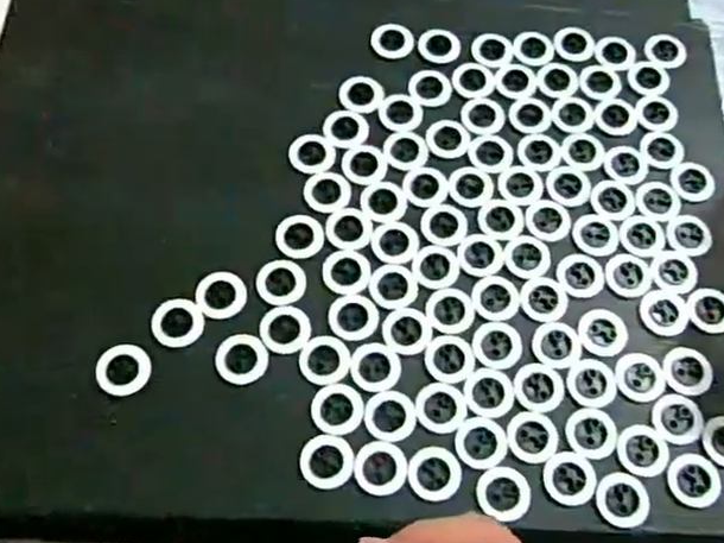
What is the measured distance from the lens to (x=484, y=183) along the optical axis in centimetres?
48.3

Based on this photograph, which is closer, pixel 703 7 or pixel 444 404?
pixel 444 404

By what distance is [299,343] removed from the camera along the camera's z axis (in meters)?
0.430

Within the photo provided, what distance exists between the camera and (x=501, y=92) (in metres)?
0.515

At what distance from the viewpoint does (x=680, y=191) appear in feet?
1.613

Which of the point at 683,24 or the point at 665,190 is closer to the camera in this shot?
the point at 665,190

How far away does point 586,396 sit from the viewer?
16.97 inches

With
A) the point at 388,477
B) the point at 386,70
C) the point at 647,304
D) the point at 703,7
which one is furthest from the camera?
the point at 703,7

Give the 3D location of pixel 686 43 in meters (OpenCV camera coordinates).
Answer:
(0.236, -0.165, 0.553)

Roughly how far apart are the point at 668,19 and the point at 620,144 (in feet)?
0.414

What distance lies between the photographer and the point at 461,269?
1.501 ft

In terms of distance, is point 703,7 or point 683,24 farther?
point 703,7

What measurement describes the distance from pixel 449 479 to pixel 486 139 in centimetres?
22.1

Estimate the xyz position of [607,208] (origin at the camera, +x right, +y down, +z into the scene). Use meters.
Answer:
(0.157, -0.040, 0.483)

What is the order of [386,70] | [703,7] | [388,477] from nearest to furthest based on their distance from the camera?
1. [388,477]
2. [386,70]
3. [703,7]

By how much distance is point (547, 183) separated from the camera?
487 millimetres

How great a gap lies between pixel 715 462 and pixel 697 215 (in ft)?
0.520

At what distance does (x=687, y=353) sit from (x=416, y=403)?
16.5 centimetres

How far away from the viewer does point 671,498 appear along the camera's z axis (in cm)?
41.2

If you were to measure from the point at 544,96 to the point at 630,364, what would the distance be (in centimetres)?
19.1

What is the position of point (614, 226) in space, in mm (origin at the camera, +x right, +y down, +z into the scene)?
(159, -28, 477)

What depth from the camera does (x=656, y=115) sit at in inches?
20.33

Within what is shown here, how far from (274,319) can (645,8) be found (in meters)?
0.369
